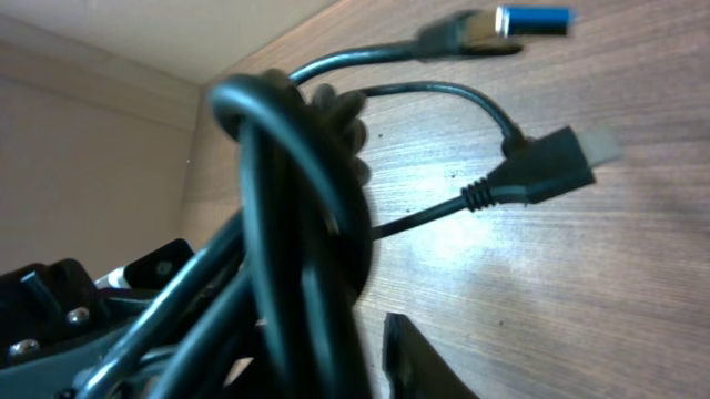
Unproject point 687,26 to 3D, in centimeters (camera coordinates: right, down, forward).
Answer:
(19.6, -10.1, 20.9)

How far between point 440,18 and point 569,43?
13.0 cm

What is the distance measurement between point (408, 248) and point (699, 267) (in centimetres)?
19.5

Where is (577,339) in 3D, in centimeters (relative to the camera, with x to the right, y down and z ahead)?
(14.3, 8.9, 22.6)

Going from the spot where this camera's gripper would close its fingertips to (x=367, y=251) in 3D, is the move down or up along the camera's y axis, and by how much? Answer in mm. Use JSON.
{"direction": "up", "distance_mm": 24}

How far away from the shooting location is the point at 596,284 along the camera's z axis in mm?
223

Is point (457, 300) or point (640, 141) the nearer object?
point (640, 141)

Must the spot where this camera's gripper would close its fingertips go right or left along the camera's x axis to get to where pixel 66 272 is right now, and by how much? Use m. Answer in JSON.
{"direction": "left", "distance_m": 0.127}

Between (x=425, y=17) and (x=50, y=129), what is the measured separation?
71.1 centimetres

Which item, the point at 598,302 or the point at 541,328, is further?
the point at 541,328

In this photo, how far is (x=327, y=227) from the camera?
0.233 feet

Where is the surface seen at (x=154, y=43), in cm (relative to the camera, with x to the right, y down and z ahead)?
(-36.7, -28.9, 66.5)

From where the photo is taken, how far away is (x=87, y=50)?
697 millimetres

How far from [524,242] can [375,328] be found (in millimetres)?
166

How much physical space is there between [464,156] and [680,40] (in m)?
0.148

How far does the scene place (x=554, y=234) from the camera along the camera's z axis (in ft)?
0.803

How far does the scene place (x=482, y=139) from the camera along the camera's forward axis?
0.295 meters

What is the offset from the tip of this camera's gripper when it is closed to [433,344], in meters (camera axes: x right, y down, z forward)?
(0.069, 0.087, 0.206)

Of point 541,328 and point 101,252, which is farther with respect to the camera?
point 101,252

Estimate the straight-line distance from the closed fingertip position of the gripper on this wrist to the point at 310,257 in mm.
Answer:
37

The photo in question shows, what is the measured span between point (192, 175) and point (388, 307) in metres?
0.616

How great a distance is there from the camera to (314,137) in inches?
2.64

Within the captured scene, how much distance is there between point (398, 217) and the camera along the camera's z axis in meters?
0.348

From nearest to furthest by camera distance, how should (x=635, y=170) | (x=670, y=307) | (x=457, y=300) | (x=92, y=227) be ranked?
(x=670, y=307)
(x=635, y=170)
(x=457, y=300)
(x=92, y=227)

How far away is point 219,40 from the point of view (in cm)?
62.9

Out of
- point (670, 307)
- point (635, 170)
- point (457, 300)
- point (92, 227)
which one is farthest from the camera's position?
point (92, 227)

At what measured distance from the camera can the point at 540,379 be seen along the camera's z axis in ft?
0.780
